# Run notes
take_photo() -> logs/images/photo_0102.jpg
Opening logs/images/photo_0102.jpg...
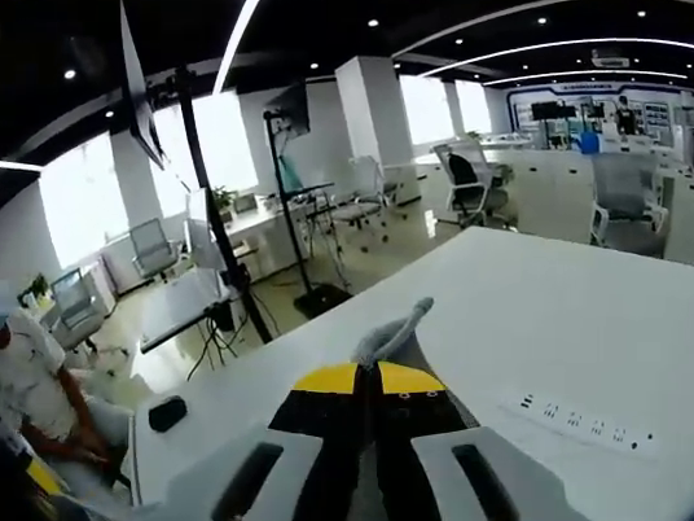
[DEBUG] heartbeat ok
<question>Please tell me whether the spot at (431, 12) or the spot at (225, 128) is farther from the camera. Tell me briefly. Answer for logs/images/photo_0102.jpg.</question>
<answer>The more distant is the spot at (225, 128).</answer>
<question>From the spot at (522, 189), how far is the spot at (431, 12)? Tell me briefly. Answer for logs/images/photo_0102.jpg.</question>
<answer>Approximately 2.65 m.</answer>
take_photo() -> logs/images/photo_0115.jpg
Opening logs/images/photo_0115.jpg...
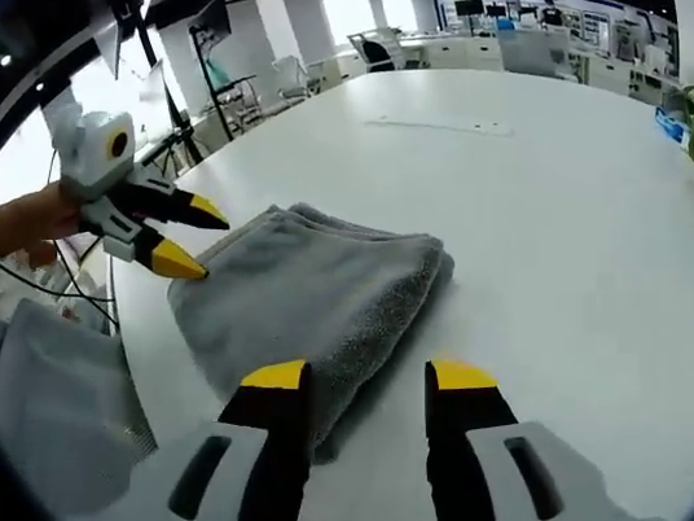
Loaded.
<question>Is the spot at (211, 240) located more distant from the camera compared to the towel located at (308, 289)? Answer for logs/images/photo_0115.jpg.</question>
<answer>yes</answer>
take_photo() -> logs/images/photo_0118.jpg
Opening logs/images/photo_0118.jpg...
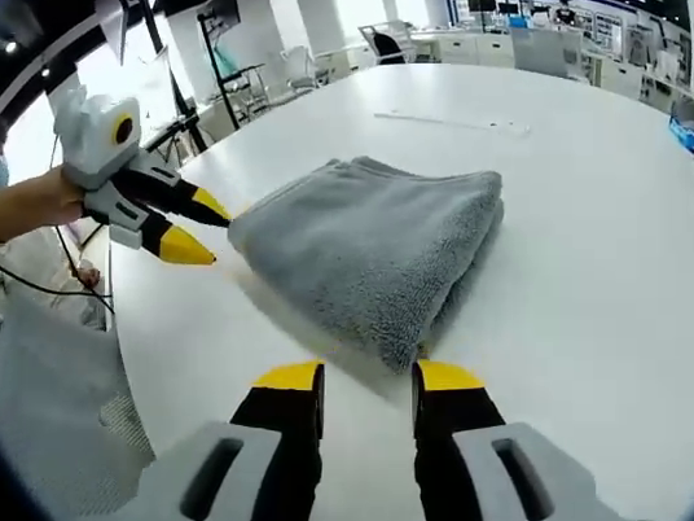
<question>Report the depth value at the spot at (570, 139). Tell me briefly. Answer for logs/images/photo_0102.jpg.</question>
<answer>Close to 3.48 m.</answer>
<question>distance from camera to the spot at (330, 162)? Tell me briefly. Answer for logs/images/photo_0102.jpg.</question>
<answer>It's 4.56 m away.</answer>
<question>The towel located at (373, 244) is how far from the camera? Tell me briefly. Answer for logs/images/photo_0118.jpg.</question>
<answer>Roughly 0.18 m.</answer>
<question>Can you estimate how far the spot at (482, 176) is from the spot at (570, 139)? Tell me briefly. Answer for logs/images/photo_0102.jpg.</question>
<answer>Straight line: 3.55 m.</answer>
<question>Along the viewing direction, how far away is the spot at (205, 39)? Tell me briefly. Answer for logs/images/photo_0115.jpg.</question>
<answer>1.27 m, roughly.</answer>
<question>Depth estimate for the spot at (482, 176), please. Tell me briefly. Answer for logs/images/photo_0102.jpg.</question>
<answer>Around 2.18 m.</answer>
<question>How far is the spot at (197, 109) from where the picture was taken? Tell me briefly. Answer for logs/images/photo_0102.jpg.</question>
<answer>It's about 3.44 m away.</answer>
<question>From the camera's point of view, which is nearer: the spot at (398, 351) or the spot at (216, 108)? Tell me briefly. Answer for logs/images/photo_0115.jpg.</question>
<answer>The spot at (398, 351), by the look of it.</answer>
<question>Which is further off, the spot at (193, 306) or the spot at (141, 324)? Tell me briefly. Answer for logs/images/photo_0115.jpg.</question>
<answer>I think the spot at (141, 324).</answer>
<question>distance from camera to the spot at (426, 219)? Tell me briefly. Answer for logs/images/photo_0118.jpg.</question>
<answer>I'd say 0.18 m.</answer>
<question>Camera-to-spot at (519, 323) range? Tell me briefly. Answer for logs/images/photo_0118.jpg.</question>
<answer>0.16 m or so.</answer>
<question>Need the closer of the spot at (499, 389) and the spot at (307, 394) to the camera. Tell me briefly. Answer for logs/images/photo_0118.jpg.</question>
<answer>The spot at (307, 394) is the nearer one.</answer>
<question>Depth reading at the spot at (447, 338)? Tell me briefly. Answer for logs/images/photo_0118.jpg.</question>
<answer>Close to 0.17 m.</answer>
